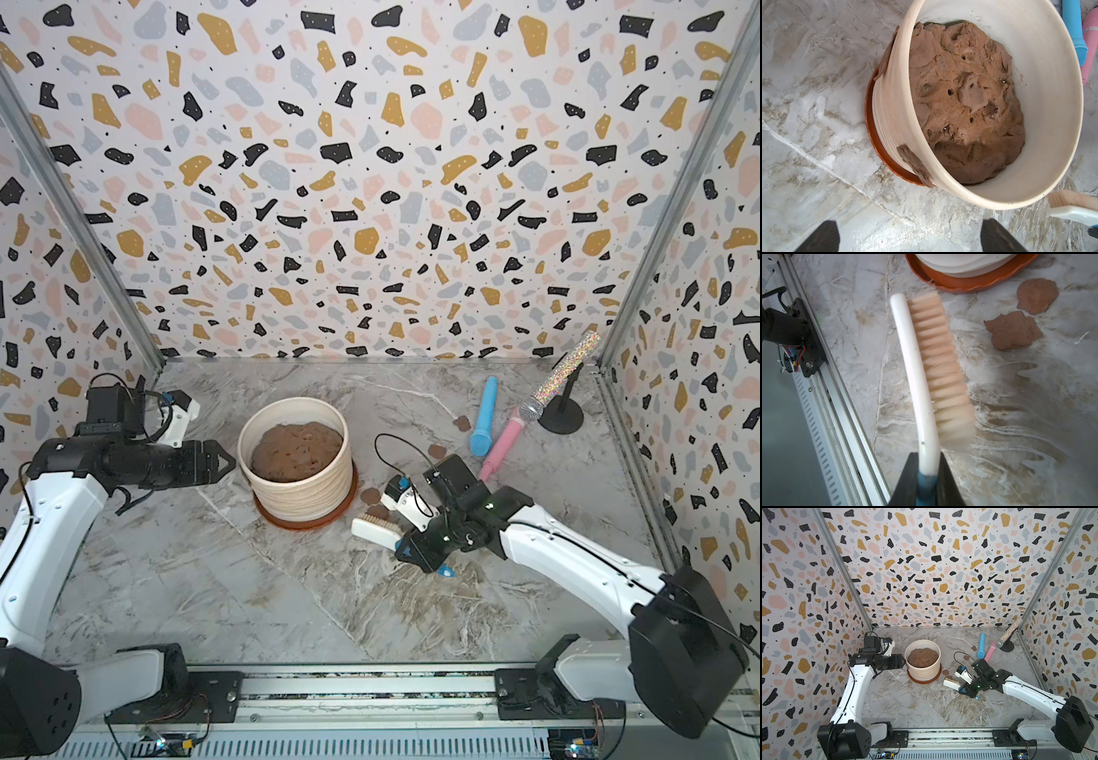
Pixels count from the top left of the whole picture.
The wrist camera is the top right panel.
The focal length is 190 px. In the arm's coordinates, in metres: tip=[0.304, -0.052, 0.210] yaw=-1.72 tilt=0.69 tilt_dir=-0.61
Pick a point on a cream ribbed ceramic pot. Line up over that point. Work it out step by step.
Cream ribbed ceramic pot: at (1039, 64)
Spot straight below the gripper: (864, 177)
Error right in the picture ~ 0.184 m
Error up in the picture ~ 0.133 m
Picture right, in the arm's axes = (cos(yaw), sin(yaw)) = (cos(-1.72), sin(-1.72)) = (-0.149, -0.989)
Picture up, in the arm's axes = (-sin(yaw), cos(yaw)) = (0.989, -0.149)
Move = error right * picture right + error up * picture up = 0.184 * (-0.149, -0.989) + 0.133 * (0.989, -0.149) = (0.104, -0.202) m
Goal = tip + move = (0.304, -0.052) + (0.104, -0.202) = (0.408, -0.254) m
Distance to move = sqrt(0.104**2 + (-0.202)**2) = 0.227 m
Lined up to begin with (within 0.02 m)? 0.227 >= 0.02, so no
